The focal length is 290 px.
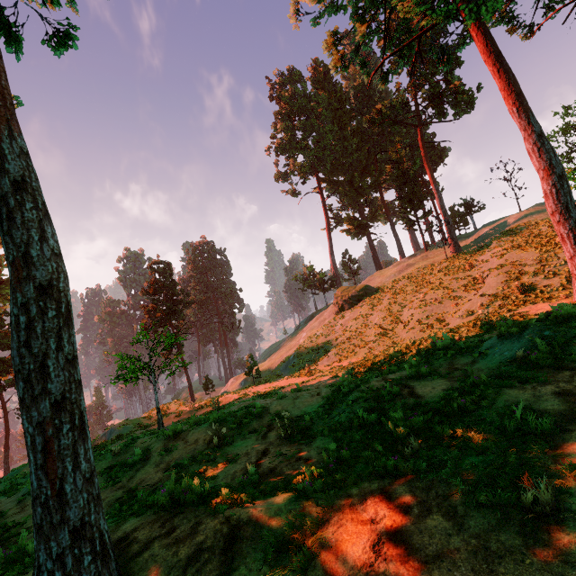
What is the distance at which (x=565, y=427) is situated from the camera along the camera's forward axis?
12.7 feet

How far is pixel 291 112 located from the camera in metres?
57.1

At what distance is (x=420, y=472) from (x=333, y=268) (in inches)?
2187

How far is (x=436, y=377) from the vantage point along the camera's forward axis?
26.2 ft

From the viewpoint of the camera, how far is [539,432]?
12.6 ft

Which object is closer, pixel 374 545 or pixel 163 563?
pixel 374 545

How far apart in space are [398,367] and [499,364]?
4859 mm

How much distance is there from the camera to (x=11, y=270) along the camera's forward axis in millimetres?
3578

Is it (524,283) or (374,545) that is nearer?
(374,545)

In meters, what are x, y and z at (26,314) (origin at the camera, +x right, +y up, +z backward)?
(-3.17, -0.32, -3.49)

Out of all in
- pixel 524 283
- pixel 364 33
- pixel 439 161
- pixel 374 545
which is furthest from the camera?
pixel 439 161

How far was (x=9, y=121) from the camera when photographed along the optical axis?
150 inches

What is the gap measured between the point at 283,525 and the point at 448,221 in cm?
3587

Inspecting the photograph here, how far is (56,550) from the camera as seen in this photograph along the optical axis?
10.4ft

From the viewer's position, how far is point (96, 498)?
139 inches

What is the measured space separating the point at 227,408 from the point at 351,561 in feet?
43.4

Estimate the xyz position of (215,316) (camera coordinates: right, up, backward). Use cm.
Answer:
(-1978, -774, -7862)

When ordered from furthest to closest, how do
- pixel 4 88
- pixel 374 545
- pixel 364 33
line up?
1. pixel 364 33
2. pixel 4 88
3. pixel 374 545

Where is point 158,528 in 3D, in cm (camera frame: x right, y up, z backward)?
(-196, -366, -438)

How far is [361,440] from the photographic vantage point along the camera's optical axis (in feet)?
20.5

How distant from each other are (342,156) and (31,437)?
63.6m

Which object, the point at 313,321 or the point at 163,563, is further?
the point at 313,321

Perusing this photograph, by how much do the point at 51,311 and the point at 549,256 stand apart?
2381cm
